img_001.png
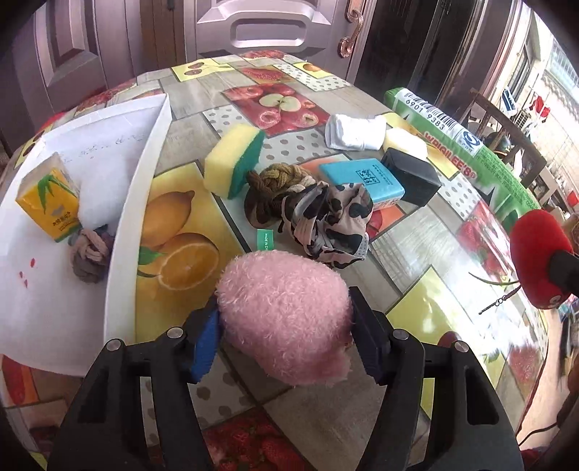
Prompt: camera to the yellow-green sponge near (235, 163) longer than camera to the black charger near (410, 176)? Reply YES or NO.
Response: NO

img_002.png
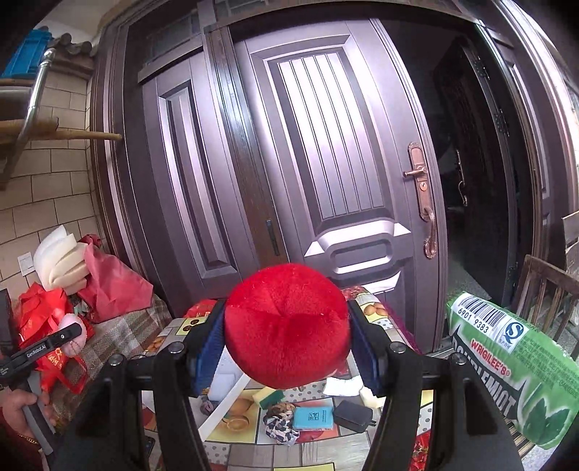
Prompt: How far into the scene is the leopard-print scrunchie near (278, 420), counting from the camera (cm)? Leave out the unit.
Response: 31

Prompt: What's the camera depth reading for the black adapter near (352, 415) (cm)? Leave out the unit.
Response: 30

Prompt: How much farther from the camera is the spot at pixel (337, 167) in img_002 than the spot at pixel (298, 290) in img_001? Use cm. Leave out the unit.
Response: 81

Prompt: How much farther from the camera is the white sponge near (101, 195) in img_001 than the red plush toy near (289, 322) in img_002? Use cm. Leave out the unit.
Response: 4

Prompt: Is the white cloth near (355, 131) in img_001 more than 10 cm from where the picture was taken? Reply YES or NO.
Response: YES

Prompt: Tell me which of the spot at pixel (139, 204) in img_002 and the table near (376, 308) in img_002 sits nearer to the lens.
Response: table near (376, 308) in img_002

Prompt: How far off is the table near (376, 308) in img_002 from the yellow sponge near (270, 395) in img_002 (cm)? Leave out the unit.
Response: 42

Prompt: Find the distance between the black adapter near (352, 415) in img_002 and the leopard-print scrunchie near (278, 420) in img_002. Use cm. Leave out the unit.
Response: 13

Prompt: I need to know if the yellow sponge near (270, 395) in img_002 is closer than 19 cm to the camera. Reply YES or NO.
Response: NO

